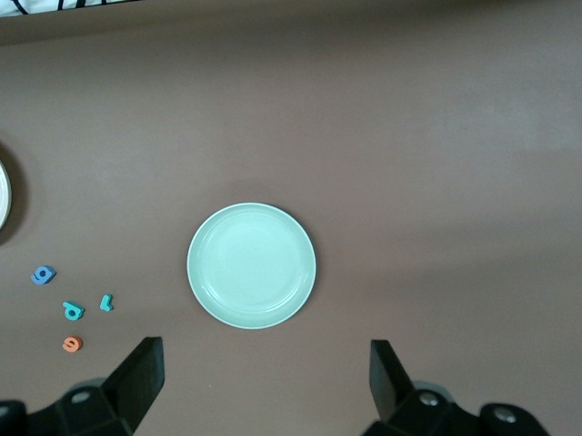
### From the camera, how far is the spot at (243, 173), in centimetres? Just the number.
55.3

### Taking depth into account, what's the distance between the spot at (25, 84) and the spot at (140, 321), in centimetres? Just the number.
41.6

### Estimate the camera's range to the spot at (140, 321). Give it in centimetres. Just the number.
58.1

### Estimate how far from the lens the spot at (535, 65) is. Give it in centimetres. Just the number.
52.9

### Tell me the distance between the camera and the spot at (77, 16). Give it in centimetres. Just the number.
53.3

### Please report the distance between the lens and the spot at (125, 212). Give it in centimetres. Just the number.
56.2

